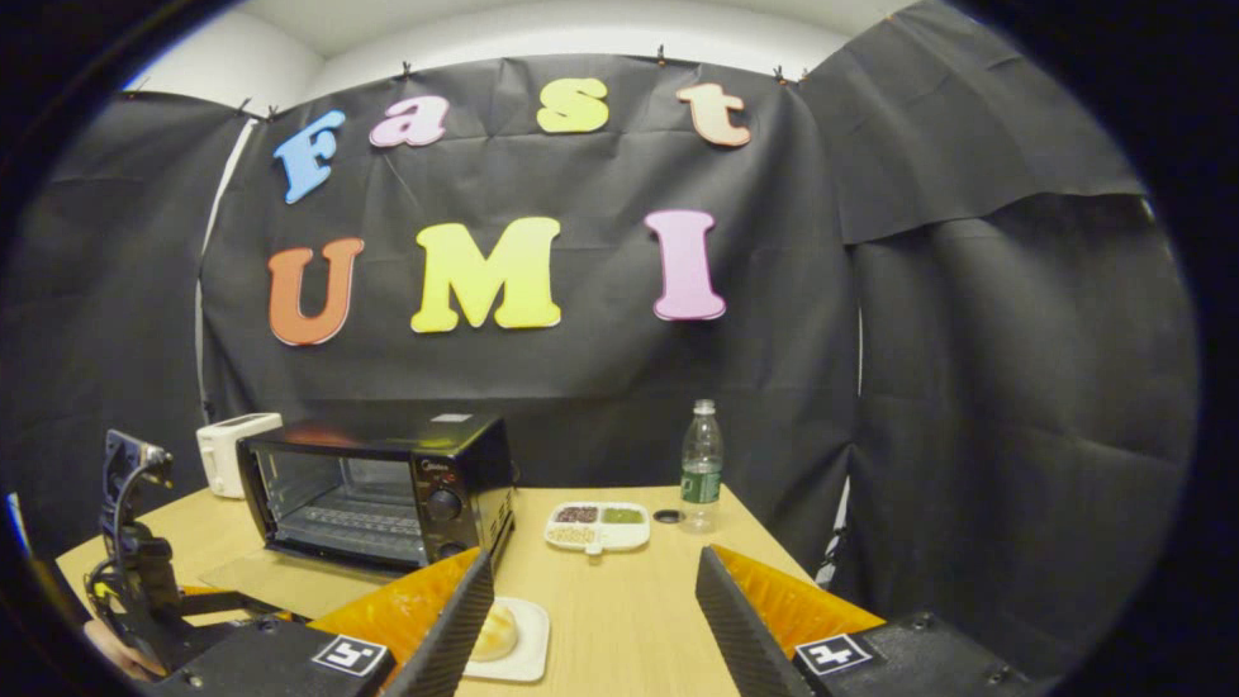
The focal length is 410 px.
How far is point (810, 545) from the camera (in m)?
0.903
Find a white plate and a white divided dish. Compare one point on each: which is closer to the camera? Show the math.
White plate: at (518, 669), depth ≈ 27.9 cm
White divided dish: at (597, 536), depth ≈ 55.4 cm
Compare the depths: 27.9 < 55.4
Closer: white plate
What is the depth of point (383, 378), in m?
0.864
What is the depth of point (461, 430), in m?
0.498
